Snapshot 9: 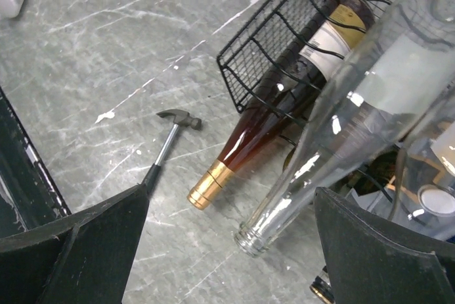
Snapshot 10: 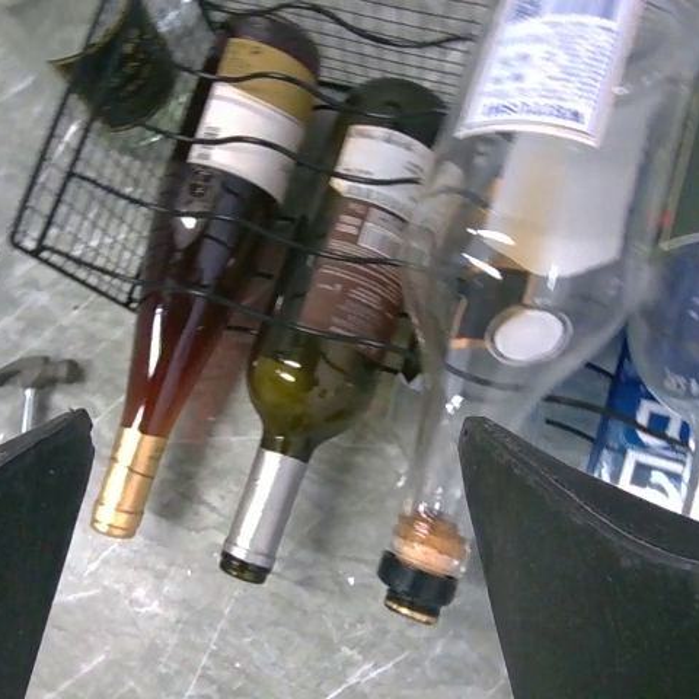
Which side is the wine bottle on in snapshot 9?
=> Right.
